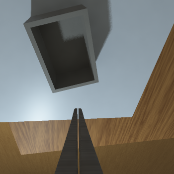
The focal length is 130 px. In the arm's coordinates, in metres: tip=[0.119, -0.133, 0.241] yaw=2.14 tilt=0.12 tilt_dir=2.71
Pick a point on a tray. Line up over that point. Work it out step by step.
Tray: at (64, 47)
Going straight down, the gripper lands at: (68, 46)
Error right in the picture ≈ -0.007 m
Error up in the picture ≈ -0.002 m
Picture right, in the arm's axes = (cos(yaw), sin(yaw)) = (cos(2.14), sin(2.14)) = (-0.539, 0.842)
Picture up, in the arm's axes = (-sin(yaw), cos(yaw)) = (-0.842, -0.539)
Move = error right × picture right + error up × picture up = -0.007 × (-0.539, 0.842) + (-0.002) × (-0.842, -0.539) = (0.005, -0.005) m
New position = tip + move = (0.119, -0.133) + (0.005, -0.005) = (0.124, -0.138) m
Length of the move = √(0.005² + (-0.005)²) = 0.007 m
Lined up before moving (within 0.02 m)? 0.007 < 0.02, so yes
